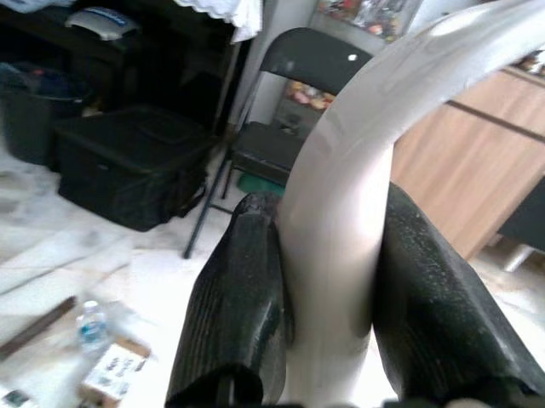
Can you tell me whether the point at (367,261) or the point at (107,39) is closer to the camera?
The point at (367,261) is nearer the lens.
What's the depth to the point at (374,229)?
I'd say 2.4 in.
Give the 3D distance separating the point at (361,355) and the point at (39,90).
50.3 in or so.
Let me check the distance from the point at (107,39) to the point at (141,176).
That's roughly 21.6 in.
What's the distance to the point at (141,176) from the camera position?
Roughly 37.6 in.
